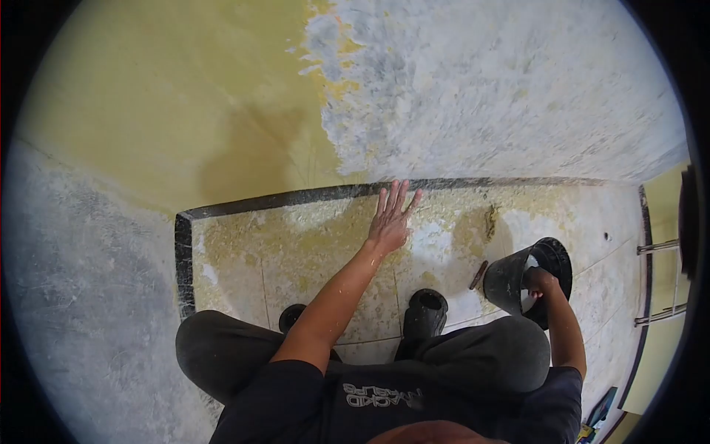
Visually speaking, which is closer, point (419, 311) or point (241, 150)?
point (241, 150)

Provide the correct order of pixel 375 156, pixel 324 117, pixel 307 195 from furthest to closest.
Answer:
pixel 307 195 > pixel 375 156 > pixel 324 117

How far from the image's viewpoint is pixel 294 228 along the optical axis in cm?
66.9

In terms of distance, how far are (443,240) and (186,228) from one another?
0.867 meters

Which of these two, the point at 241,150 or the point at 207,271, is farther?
the point at 207,271

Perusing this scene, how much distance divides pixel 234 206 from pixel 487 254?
815 millimetres

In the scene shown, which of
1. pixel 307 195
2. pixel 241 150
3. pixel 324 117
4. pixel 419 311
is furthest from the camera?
pixel 307 195

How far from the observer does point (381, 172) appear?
53.0cm

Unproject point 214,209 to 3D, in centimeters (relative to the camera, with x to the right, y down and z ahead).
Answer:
(-44.0, -4.3, 63.7)

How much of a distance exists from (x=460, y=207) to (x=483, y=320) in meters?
0.377

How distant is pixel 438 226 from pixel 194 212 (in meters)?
0.790

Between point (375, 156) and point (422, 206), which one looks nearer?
point (375, 156)

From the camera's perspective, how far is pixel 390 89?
257 millimetres

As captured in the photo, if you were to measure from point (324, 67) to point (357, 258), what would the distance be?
1.131 ft

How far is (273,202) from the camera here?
641mm

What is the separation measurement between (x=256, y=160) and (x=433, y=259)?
0.539m

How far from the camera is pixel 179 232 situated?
0.607 m

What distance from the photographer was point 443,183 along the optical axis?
619mm

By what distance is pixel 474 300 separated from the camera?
1.994 feet

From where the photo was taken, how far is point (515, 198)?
66.3 cm

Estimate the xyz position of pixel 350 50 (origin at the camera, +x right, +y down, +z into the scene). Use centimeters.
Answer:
(0.1, -18.3, 19.0)

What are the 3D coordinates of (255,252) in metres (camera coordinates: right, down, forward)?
(-0.296, 0.092, 0.664)

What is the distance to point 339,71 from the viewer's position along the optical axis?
0.732 feet
